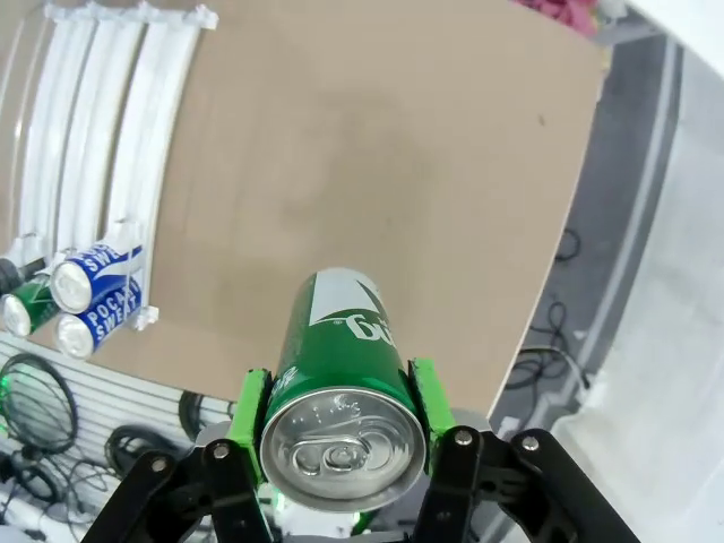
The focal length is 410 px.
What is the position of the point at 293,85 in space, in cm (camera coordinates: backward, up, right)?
(-41.3, 21.4, -7.6)

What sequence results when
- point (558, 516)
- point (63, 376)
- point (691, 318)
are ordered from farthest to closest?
point (691, 318) > point (63, 376) > point (558, 516)

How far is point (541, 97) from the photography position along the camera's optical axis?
0.438 meters

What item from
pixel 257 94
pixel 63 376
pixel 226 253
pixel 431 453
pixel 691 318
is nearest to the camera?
pixel 431 453

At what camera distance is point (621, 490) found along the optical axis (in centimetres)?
114.2

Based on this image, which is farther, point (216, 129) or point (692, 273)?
point (692, 273)

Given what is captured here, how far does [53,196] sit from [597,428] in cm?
184.7

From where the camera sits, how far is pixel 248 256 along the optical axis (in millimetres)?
465

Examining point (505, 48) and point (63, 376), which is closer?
point (505, 48)

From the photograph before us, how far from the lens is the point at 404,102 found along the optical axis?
42.9 centimetres

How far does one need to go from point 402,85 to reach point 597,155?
1292mm

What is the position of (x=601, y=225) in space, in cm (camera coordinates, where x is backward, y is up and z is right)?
(-143.1, 21.7, 94.2)

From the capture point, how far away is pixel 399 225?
0.470m

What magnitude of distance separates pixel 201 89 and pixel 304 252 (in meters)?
0.224

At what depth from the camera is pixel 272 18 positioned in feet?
1.268

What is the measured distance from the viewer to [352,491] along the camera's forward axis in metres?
0.125

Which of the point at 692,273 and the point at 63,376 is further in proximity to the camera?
the point at 692,273

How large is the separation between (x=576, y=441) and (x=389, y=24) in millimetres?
1743

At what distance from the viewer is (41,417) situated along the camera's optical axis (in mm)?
665

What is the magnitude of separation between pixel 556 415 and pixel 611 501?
21.16 inches

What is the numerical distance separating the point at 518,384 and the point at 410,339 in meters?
1.275

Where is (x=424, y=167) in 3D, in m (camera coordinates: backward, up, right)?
(-0.453, 0.128, 0.070)

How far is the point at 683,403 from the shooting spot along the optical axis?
1.033 meters
